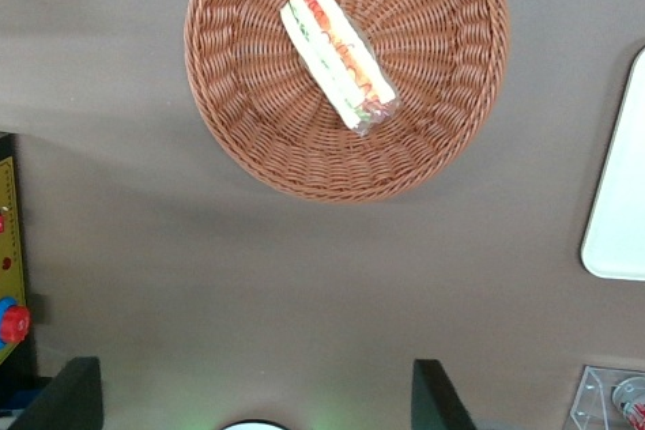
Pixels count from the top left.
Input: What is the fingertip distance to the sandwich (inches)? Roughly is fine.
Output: Roughly 13 inches.
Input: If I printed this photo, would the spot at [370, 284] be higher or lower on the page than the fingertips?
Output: Higher.
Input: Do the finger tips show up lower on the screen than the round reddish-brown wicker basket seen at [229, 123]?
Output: Yes.
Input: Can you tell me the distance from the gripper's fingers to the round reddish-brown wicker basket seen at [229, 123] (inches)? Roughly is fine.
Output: Roughly 15 inches.
